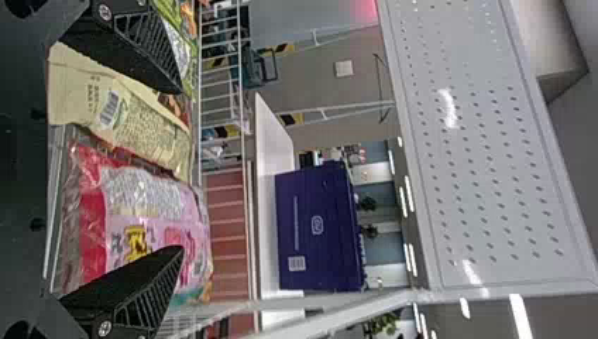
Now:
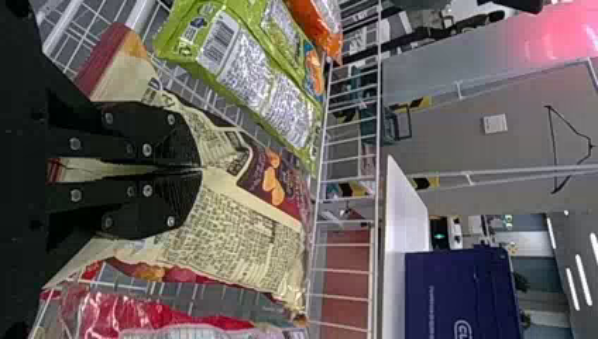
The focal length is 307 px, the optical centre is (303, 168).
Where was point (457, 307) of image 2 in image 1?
[313, 207]
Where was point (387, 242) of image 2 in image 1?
[259, 169]
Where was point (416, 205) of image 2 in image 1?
[282, 137]
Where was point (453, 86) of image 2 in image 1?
[310, 34]
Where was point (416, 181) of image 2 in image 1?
[283, 118]
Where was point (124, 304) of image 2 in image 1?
[98, 153]
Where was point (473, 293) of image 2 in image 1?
[323, 195]
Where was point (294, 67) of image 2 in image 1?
[172, 15]
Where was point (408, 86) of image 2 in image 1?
[271, 30]
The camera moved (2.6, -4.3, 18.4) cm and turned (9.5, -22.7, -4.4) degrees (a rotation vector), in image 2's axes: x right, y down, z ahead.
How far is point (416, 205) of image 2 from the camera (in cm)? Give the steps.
Same point in image 1: (282, 137)
Lens distortion: small
Corrected for the turn = (282, 137) rotated by (-9.5, 22.7, 4.4) degrees = (408, 192)
Shift in y = 192 − 205 = -13 px
Pixels from centre = 192 − 168 = 24 px
Depth = (focal length × move down − pixels from centre × move ahead) / shift = (307 × (-4.3) − 24 × 18.4) / (-13) = (-1320.1 − 441.6) / (-13) = -1761.7 / (-13) = 135.5 cm
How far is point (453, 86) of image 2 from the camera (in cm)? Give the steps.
Same point in image 1: (310, 34)
Lens distortion: small
Corrected for the turn = (310, 34) rotated by (-9.5, 22.7, 4.4) degrees = (445, 87)
Shift in x = 445 − 453 = -8 px, too small to triangulate
Estimated depth ≈ 207.8 cm
